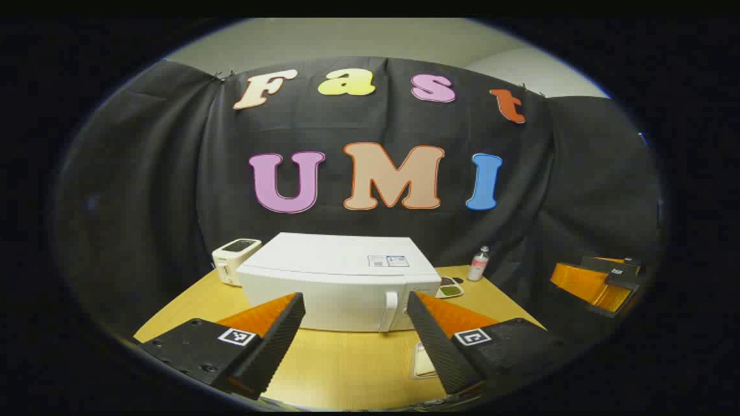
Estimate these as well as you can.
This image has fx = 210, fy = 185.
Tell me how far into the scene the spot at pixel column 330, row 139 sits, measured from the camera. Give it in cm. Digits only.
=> 66.3
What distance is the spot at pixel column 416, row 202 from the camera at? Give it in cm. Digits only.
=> 70.4
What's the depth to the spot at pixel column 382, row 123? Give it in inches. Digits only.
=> 25.6
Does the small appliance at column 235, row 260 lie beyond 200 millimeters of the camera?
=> yep
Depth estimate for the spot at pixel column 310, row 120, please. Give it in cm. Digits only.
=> 64.6
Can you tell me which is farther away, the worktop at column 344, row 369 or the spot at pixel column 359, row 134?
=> spot at pixel column 359, row 134
